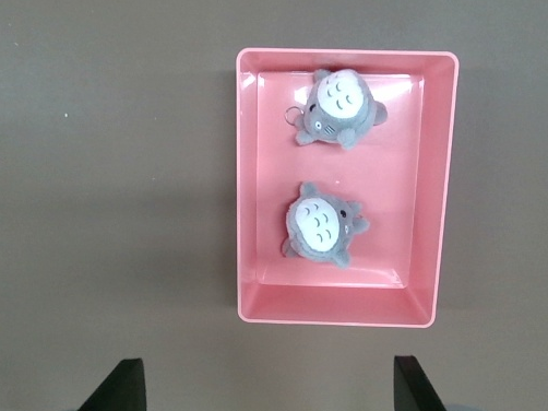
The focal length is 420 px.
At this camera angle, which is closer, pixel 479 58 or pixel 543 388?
pixel 479 58

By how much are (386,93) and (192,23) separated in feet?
0.885

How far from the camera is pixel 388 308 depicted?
1.786 feet

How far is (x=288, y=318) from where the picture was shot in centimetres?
52.3

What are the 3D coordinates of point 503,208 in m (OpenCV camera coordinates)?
(0.317, 0.004, 0.564)

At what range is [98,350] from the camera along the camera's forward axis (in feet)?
2.169

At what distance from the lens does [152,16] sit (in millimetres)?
560

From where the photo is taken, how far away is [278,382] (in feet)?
2.113

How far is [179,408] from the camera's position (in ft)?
2.192

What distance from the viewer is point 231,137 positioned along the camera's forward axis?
0.581 m

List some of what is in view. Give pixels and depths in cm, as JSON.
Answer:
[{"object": "pink bin", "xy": [404, 198], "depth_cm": 57.3}]

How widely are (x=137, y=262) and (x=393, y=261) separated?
372mm

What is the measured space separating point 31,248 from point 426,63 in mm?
604

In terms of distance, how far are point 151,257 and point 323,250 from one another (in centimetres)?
26.3

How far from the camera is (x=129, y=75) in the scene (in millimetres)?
578

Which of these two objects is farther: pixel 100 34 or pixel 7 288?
pixel 7 288

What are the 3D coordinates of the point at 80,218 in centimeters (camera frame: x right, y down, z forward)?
(-27.9, 1.8, 62.3)

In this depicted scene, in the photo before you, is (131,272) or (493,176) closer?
(493,176)
